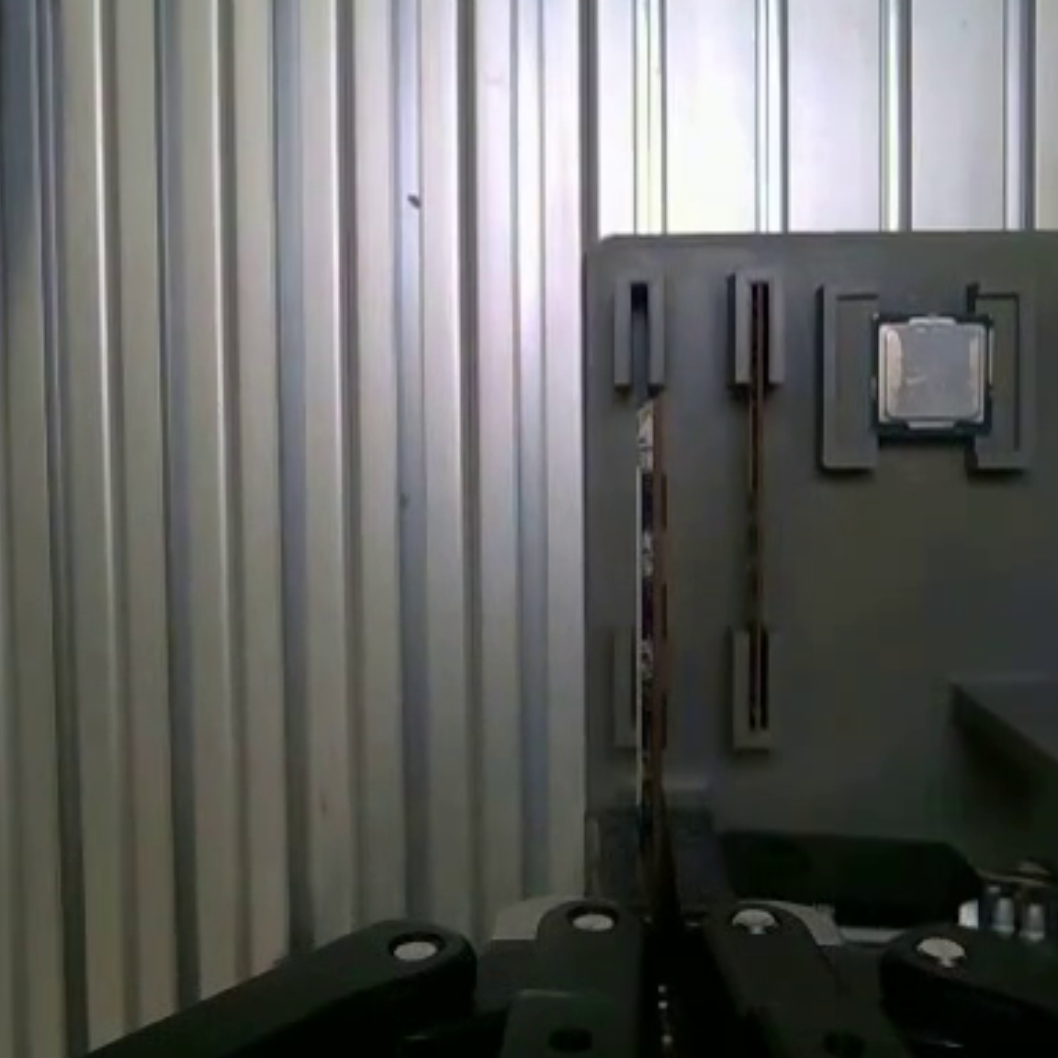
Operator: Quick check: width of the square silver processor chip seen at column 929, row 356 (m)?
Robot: Looks like 0.033 meters.
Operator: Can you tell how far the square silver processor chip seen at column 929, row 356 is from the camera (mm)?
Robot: Roughly 329 millimeters from the viewpoint.
